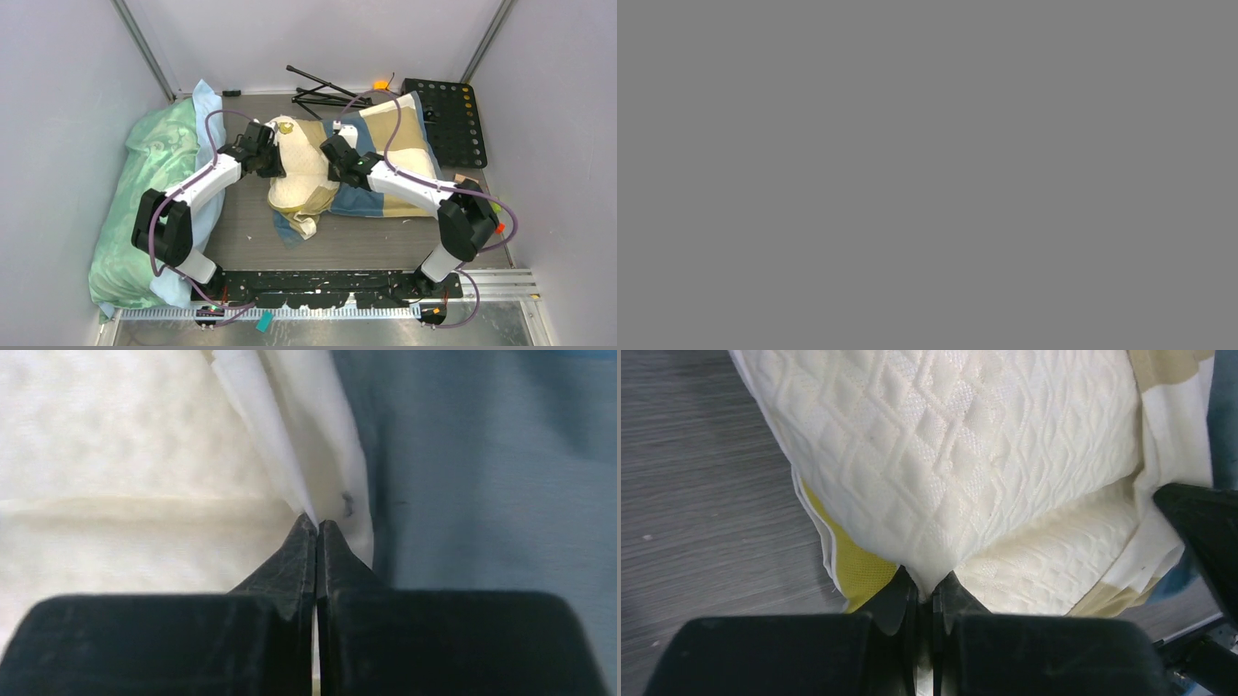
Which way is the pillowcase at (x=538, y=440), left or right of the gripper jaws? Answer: right
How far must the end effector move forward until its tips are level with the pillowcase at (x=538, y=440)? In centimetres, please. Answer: 2.7
